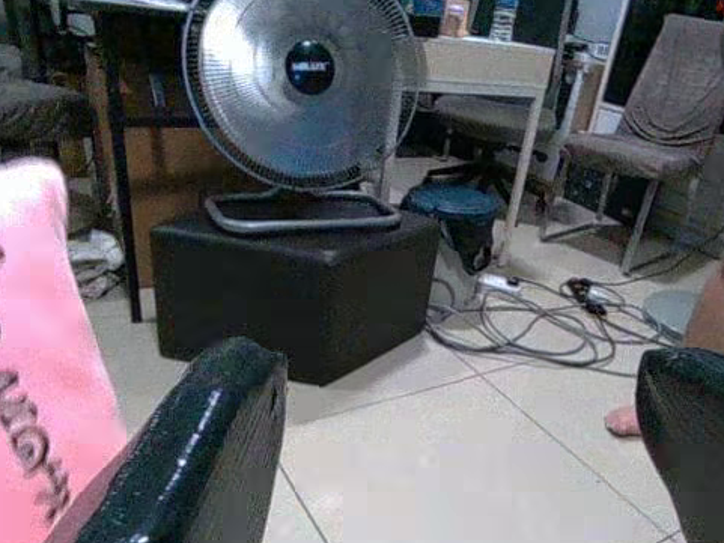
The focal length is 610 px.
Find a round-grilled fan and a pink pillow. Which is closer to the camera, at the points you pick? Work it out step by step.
Round-grilled fan: at (303, 53), depth ≈ 111.1 cm
Pink pillow: at (29, 421), depth ≈ 23.9 cm
Comparison: 23.9 < 111.1
Closer to the camera: pink pillow
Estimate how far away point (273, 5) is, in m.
1.098
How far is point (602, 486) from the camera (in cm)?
109.5
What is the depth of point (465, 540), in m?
0.959
